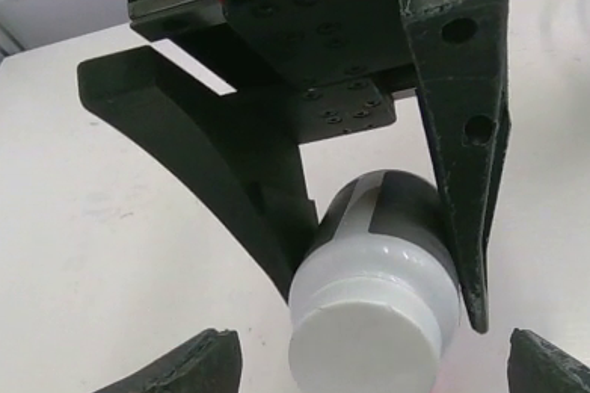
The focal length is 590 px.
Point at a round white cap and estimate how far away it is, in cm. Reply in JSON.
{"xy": [367, 342], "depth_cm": 14.9}
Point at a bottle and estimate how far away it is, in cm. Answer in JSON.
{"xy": [374, 293], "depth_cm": 14.7}
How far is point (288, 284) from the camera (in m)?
0.193
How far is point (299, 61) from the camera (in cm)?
15.7
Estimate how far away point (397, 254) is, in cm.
16.1
